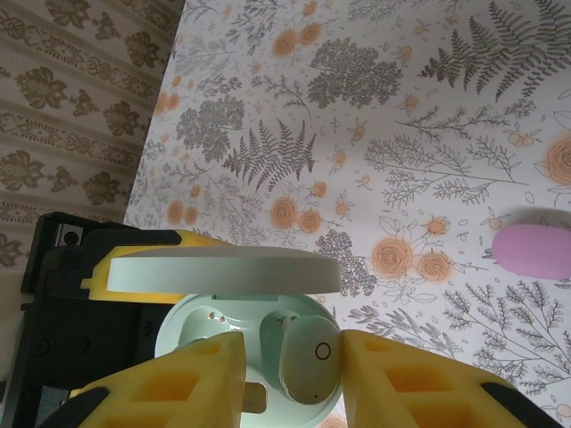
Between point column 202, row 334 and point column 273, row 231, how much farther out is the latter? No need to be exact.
0.34m farther.
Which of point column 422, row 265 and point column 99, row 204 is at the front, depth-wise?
Point column 422, row 265 is the nearer one.
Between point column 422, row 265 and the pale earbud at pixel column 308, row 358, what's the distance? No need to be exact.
Estimated: 0.28m.
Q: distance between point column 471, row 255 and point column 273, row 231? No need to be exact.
About 0.23m apart.
